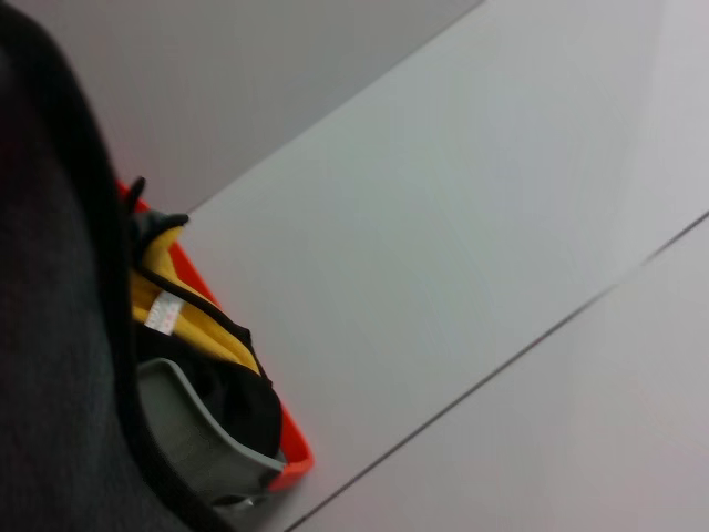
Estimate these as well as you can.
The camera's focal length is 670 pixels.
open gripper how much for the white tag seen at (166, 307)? Roughly 2.1 centimetres.
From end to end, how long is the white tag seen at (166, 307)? About 3.1 centimetres, I think.
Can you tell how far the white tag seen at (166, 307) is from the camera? Somewhere near 52.8 centimetres.
